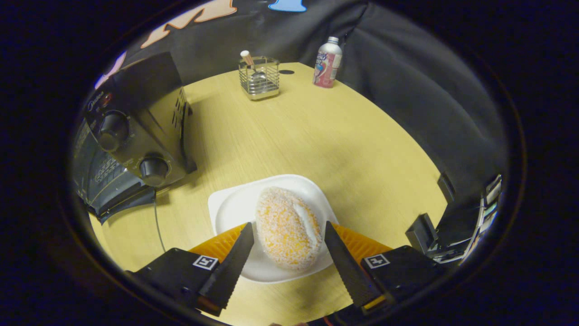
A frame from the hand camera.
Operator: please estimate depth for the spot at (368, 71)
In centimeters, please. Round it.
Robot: approximately 43 cm
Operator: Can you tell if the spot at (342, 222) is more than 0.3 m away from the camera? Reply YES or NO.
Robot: NO
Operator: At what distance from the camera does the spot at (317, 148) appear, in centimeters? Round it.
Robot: approximately 23 cm
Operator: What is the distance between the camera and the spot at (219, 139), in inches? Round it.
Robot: approximately 9 in
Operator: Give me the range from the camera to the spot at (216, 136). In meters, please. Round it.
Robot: approximately 0.22 m
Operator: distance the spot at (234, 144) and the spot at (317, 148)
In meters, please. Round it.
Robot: approximately 0.13 m
